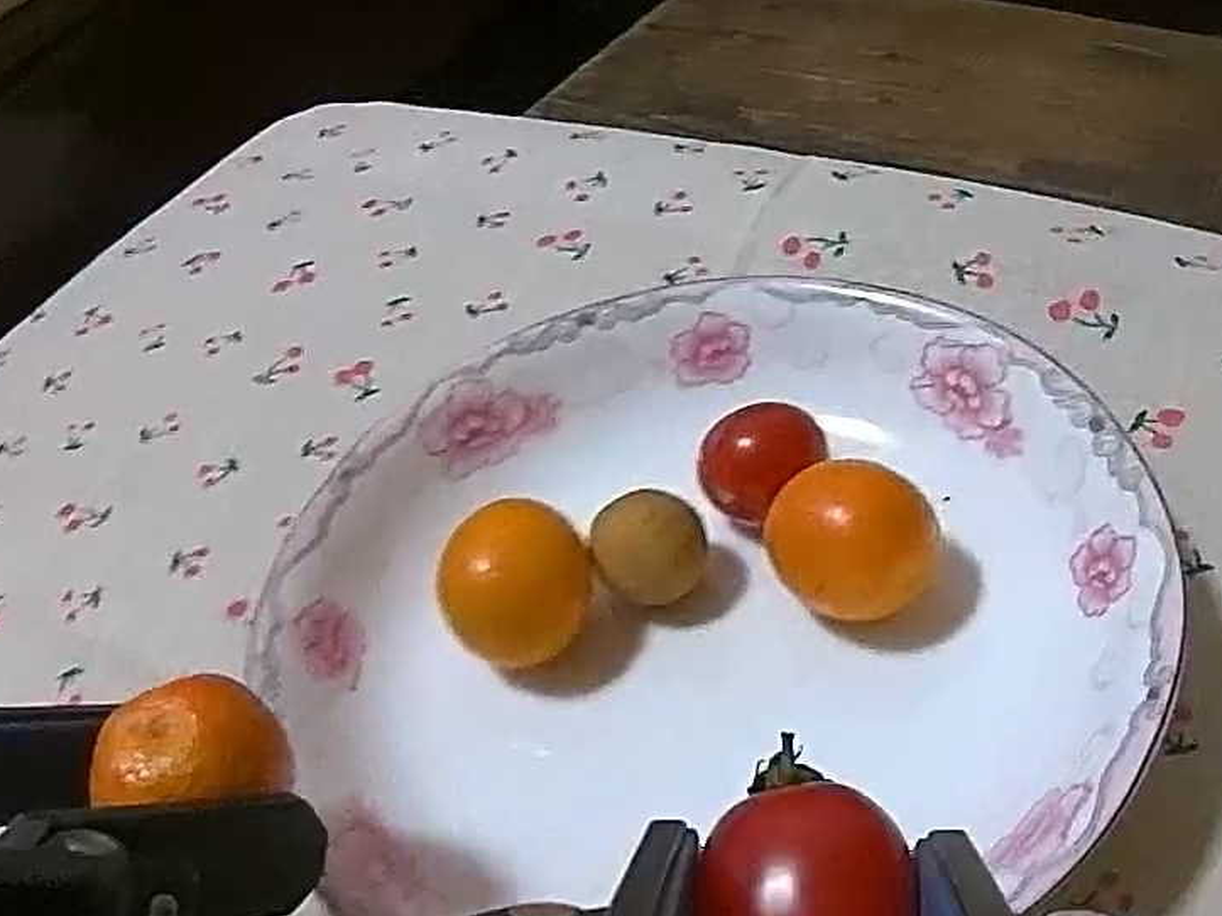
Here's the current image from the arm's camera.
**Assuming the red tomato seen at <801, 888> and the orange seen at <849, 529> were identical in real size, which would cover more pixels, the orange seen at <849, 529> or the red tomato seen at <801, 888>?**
The red tomato

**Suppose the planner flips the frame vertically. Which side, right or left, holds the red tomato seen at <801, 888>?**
Right

